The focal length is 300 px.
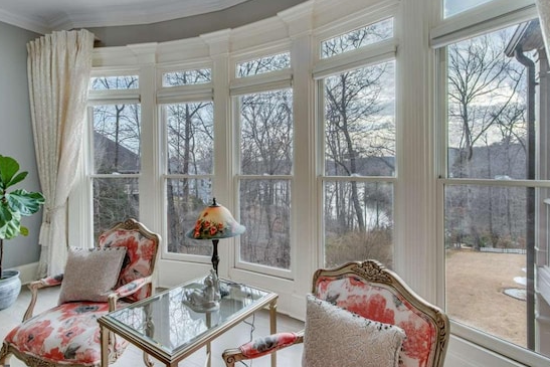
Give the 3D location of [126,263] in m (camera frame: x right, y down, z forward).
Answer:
(-1.07, 0.57, 2.11)

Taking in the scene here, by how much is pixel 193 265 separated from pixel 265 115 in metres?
1.74

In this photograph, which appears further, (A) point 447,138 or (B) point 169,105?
(B) point 169,105

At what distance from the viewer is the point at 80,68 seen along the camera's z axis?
3.17 m

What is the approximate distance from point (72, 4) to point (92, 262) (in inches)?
111

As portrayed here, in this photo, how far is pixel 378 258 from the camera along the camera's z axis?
2258mm

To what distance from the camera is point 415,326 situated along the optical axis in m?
1.15

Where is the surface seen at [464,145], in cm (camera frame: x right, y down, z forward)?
(115, -24, 182)

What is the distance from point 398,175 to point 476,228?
53 cm

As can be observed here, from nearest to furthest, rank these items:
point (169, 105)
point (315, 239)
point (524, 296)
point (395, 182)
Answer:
1. point (524, 296)
2. point (395, 182)
3. point (315, 239)
4. point (169, 105)

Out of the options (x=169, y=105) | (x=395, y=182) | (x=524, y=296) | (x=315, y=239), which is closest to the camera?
(x=524, y=296)

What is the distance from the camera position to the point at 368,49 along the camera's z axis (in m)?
2.10

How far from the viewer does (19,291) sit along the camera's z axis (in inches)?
117

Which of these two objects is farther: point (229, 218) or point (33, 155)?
point (33, 155)

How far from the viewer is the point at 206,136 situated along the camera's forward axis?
308cm

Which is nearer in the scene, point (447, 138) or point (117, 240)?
point (447, 138)

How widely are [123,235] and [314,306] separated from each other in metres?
1.61

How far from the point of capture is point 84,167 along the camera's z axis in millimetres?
3445

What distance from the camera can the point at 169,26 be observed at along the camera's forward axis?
3.11 metres

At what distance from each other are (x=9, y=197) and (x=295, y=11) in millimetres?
3158

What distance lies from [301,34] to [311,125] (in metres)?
0.76

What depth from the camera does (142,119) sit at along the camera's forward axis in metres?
3.20

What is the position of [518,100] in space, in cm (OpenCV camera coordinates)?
(132, -45, 162)
